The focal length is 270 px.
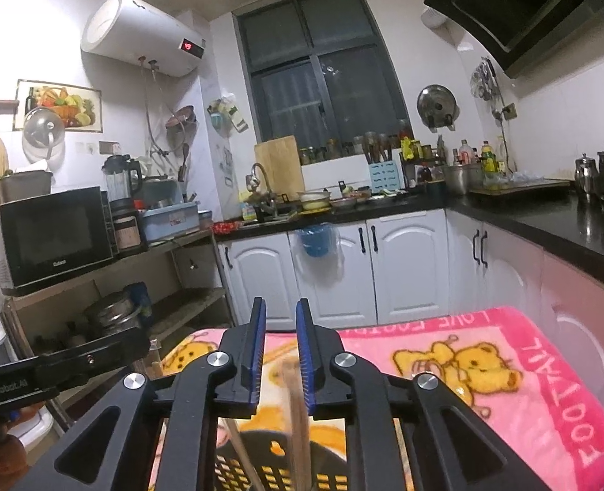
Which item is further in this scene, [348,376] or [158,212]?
[158,212]

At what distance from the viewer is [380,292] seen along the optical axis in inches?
53.95

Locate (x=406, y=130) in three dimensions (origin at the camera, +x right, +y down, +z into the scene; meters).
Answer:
(0.733, -0.780, 1.648)

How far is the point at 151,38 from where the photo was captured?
1.045 metres

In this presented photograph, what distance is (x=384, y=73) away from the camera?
5.478ft

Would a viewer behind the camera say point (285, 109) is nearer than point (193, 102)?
No

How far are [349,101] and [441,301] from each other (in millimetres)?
1507

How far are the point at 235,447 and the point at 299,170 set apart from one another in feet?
6.016

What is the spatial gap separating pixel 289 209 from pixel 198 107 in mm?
1001

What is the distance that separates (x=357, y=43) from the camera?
1658mm

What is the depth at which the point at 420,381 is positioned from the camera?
0.067 meters

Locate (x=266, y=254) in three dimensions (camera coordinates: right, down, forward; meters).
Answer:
(-0.191, 0.052, 1.471)

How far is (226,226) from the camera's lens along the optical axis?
149.9cm

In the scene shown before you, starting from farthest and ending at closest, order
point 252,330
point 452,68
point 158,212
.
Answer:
point 452,68, point 158,212, point 252,330

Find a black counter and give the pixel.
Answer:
(548, 220)

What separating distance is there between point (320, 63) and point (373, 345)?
6.797 feet

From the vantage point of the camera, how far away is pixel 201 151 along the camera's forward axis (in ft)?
5.645

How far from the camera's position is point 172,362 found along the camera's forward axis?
527mm
